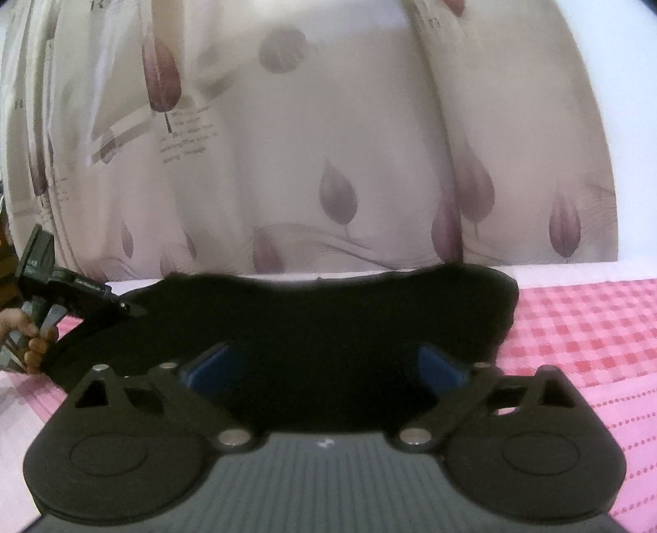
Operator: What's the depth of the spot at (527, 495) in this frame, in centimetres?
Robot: about 3.3 centimetres
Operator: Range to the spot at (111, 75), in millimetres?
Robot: about 432 millimetres
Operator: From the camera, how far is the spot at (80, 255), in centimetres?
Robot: about 61.3 centimetres
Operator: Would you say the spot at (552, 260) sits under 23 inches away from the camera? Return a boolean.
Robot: true
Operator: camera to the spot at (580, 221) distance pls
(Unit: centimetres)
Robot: about 30.9 centimetres
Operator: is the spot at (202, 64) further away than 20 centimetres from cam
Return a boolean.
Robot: true
